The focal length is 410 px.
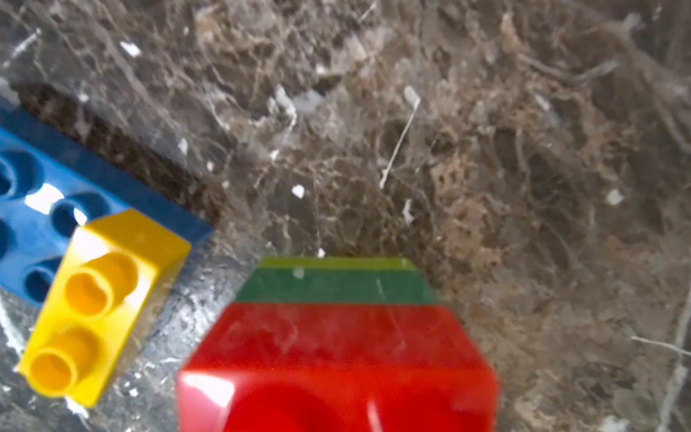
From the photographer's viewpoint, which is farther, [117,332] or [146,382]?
[146,382]

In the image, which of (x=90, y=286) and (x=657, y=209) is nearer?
(x=90, y=286)

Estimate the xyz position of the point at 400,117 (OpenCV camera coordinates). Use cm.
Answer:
(1.4, -2.3, 10.9)

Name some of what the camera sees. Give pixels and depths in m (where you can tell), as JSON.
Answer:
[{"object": "dark-green brick", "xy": [338, 286]}, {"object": "yellow brick", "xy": [106, 306], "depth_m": 0.069}]

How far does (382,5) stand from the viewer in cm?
10.5

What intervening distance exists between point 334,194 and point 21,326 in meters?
0.097

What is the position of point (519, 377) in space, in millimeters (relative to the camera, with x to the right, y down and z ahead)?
(53, 46, 121)

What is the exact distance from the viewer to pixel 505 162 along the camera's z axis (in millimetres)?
112

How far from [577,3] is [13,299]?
0.166 m

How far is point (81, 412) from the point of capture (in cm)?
11.6

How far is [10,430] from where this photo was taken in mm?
116

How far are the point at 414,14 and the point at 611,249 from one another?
0.080 metres

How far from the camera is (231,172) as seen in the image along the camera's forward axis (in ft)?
0.357

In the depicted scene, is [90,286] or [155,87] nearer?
[90,286]

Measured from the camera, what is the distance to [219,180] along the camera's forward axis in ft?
0.357

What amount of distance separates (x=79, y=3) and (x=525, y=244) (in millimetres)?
127

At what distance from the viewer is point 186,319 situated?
113mm

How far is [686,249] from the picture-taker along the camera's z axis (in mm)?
118
